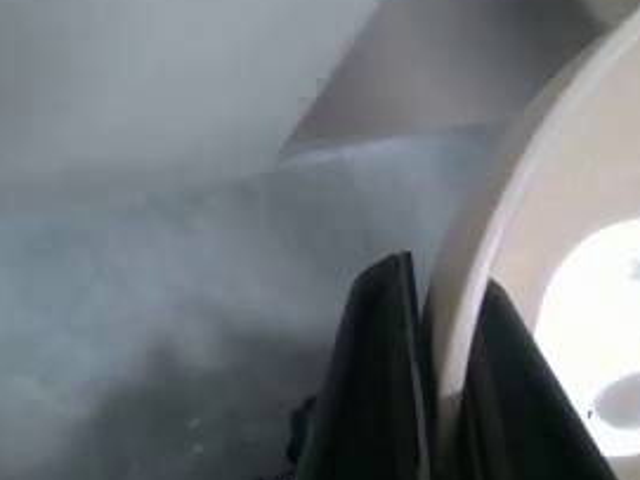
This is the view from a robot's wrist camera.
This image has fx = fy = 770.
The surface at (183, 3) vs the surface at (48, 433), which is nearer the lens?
The surface at (183, 3)
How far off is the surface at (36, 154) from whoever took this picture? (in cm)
53.7 cm
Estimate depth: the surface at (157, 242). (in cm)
78.2 cm
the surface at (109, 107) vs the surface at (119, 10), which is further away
The surface at (109, 107)
